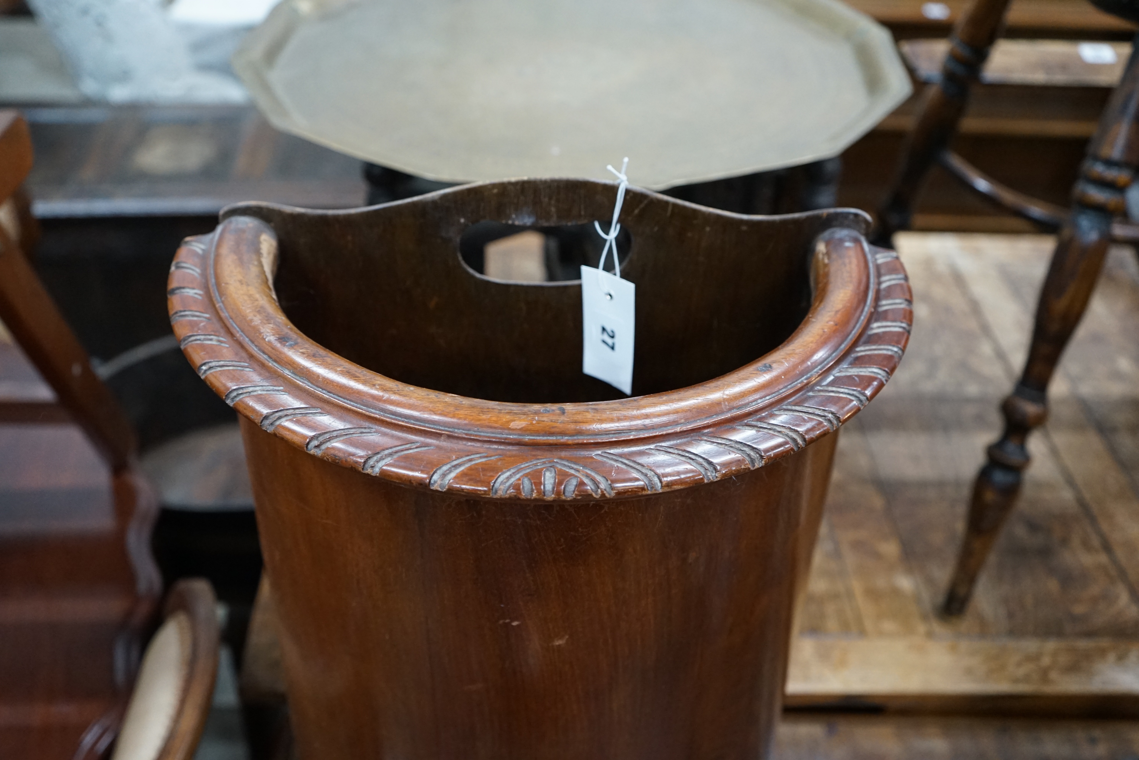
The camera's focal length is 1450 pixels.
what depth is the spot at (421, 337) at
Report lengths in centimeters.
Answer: 77.3 centimeters.
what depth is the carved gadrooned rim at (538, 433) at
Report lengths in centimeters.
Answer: 56.9 centimeters.
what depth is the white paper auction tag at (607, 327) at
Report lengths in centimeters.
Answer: 73.4 centimeters.
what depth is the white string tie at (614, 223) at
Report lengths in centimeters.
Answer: 71.1 centimeters.
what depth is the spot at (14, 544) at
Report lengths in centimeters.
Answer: 93.2 centimeters.
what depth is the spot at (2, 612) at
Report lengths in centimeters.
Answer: 87.8 centimeters.
